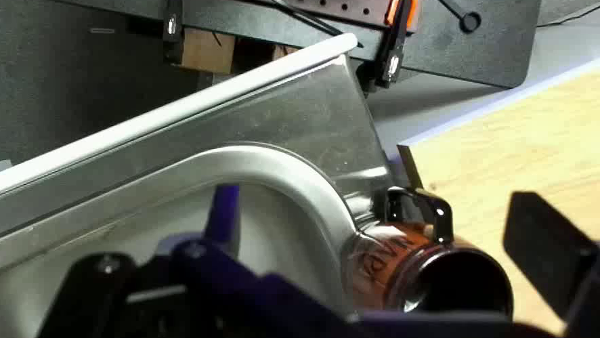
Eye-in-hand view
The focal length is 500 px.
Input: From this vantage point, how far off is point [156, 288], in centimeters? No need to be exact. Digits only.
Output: 11
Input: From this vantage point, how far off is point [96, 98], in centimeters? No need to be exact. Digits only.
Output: 125
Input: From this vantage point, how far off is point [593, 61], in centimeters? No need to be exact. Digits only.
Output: 47
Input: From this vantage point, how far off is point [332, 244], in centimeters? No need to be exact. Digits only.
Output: 43
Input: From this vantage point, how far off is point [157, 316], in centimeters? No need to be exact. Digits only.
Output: 11
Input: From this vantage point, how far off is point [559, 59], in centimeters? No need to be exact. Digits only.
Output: 53
